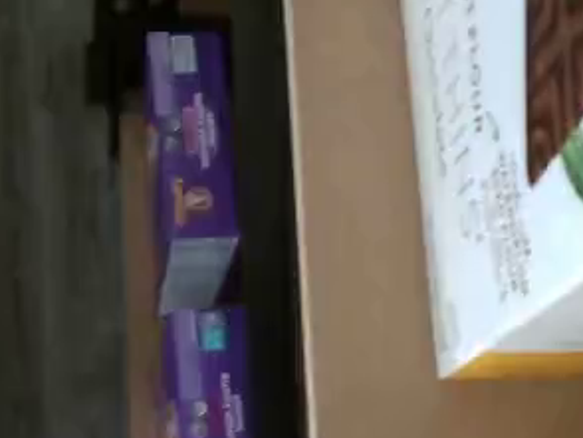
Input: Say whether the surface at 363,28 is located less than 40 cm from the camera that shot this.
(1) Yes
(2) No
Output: 1
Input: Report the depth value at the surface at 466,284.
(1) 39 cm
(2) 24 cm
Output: 2
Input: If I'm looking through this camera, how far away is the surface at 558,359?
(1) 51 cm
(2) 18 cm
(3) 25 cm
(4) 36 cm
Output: 3
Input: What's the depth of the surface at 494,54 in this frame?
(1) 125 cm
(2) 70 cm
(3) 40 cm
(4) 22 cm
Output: 4
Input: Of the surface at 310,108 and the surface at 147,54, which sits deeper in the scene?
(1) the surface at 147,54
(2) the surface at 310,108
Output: 1
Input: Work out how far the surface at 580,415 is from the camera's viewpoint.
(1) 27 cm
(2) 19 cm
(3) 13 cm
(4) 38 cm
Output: 1
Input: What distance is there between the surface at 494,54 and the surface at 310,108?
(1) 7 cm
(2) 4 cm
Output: 1
